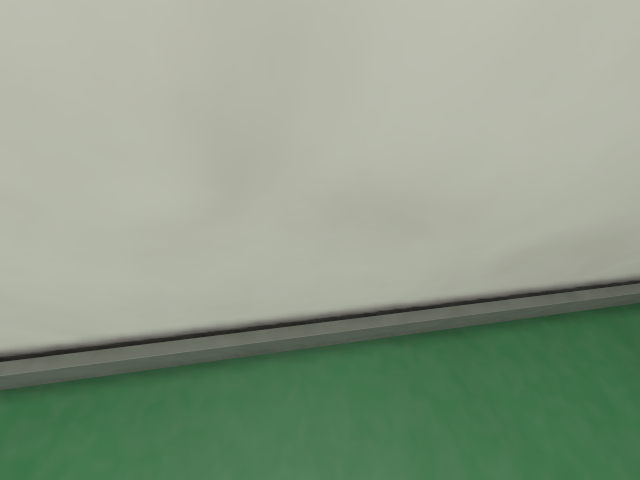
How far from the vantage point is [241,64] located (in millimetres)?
167

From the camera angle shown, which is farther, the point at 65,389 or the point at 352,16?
the point at 65,389

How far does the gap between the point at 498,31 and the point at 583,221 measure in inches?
17.01

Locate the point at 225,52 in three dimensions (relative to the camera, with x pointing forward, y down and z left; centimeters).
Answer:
(16.1, -13.2, 6.7)

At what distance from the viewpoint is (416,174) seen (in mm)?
271

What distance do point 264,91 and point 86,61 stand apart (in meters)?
0.117

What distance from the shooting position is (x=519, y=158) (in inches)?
10.79

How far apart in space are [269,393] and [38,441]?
505mm

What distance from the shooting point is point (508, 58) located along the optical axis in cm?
18.8

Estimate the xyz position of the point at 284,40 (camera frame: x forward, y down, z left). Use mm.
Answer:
(160, -140, 25)

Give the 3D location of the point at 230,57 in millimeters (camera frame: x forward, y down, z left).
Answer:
(163, -131, 64)

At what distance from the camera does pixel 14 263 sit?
29.5 cm

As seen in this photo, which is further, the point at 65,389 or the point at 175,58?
the point at 65,389

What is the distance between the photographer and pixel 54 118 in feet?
0.582

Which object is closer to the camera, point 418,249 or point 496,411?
point 418,249

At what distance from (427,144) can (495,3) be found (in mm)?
105

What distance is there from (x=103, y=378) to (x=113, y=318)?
279 mm

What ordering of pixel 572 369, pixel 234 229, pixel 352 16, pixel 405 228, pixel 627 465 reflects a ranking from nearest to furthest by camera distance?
pixel 352 16 → pixel 234 229 → pixel 405 228 → pixel 627 465 → pixel 572 369

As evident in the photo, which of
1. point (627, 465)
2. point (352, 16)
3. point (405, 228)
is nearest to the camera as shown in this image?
point (352, 16)

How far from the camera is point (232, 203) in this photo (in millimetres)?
267

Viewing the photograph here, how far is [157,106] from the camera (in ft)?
0.593

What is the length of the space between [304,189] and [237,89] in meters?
0.115

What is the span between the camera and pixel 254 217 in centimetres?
29.0
